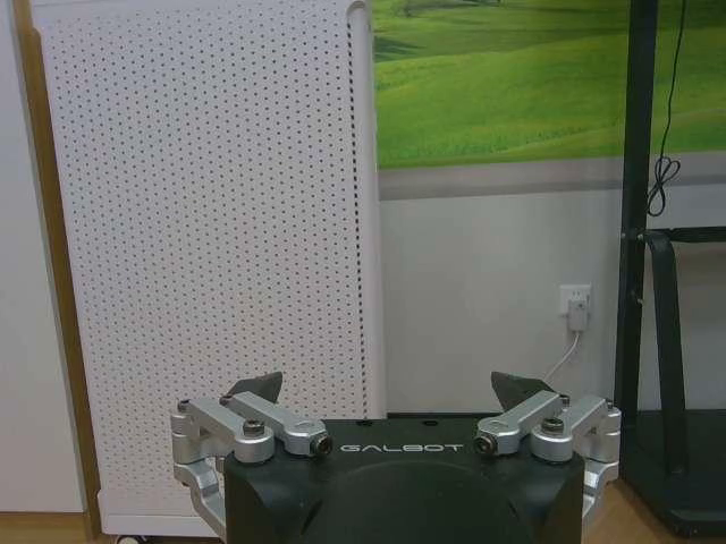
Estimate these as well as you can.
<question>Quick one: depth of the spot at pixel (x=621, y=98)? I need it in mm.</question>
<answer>1122 millimetres</answer>
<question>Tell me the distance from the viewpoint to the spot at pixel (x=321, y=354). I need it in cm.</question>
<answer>77 centimetres</answer>
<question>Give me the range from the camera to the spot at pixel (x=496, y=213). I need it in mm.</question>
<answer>1192 millimetres</answer>
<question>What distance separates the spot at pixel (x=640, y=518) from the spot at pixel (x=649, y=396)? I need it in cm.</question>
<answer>41 centimetres</answer>
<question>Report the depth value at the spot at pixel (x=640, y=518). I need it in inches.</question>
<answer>37 inches</answer>
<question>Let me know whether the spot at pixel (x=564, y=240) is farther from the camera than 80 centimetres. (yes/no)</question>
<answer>yes</answer>
